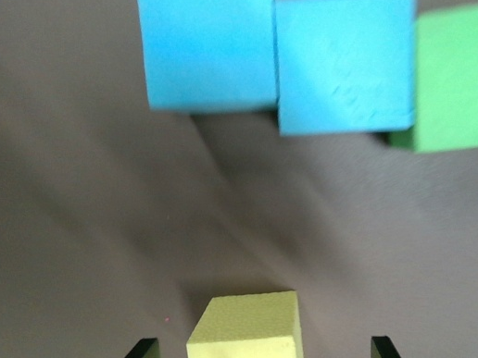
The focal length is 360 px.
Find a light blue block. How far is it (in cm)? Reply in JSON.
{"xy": [345, 41], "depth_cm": 15.8}
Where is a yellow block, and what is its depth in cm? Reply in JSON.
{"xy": [245, 343], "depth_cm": 18.6}
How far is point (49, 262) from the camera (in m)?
0.25
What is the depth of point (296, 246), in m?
0.24
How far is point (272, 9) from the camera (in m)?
0.16
